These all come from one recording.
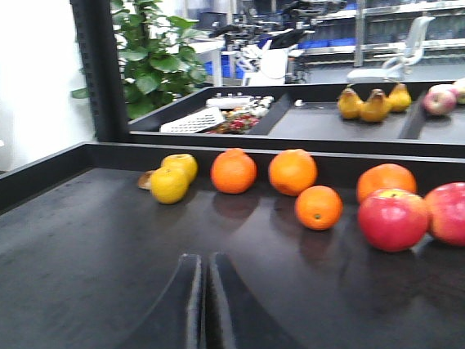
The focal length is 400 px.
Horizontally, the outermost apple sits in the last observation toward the right.
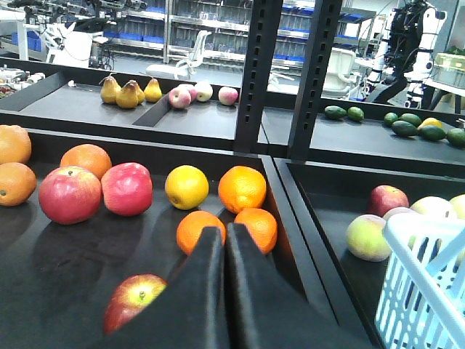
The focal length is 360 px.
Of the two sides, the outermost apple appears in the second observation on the left.
